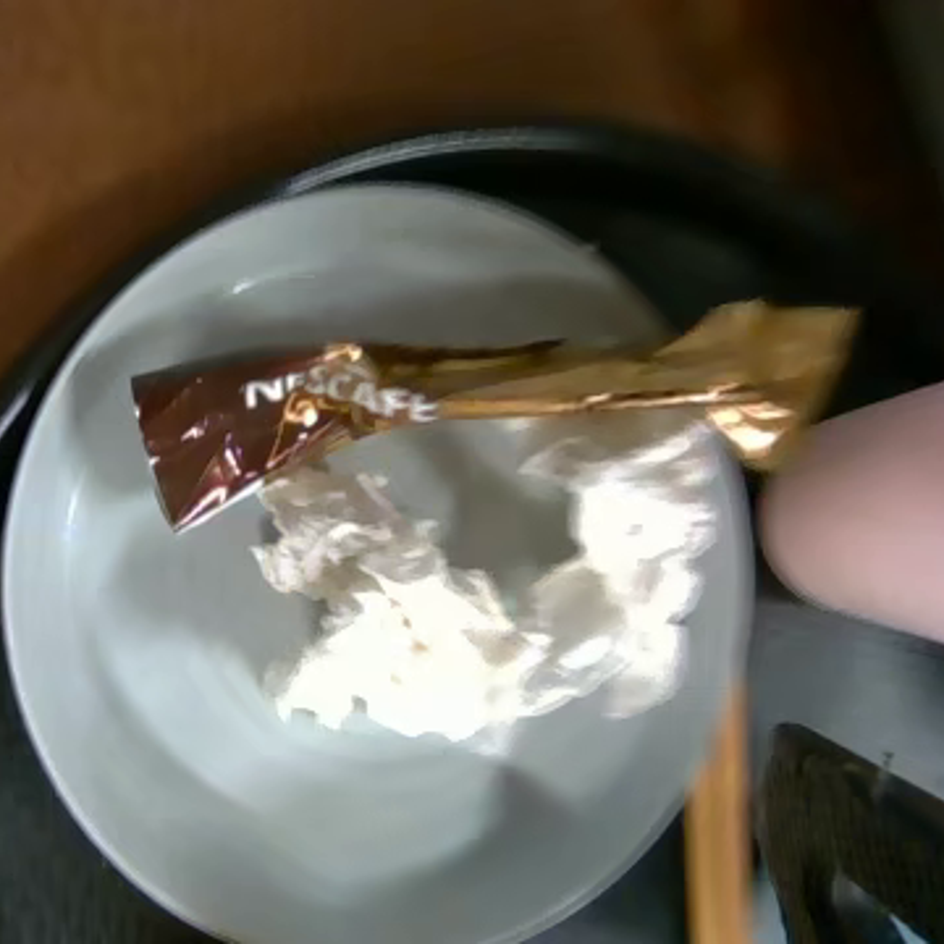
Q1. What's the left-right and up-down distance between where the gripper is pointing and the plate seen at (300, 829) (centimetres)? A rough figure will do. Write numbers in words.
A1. one centimetre left and ten centimetres down

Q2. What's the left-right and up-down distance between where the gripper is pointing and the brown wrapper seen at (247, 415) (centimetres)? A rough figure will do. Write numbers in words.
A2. two centimetres left and zero centimetres up

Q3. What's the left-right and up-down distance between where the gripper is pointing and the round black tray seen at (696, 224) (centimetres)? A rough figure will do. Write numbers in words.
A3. ten centimetres right and three centimetres up

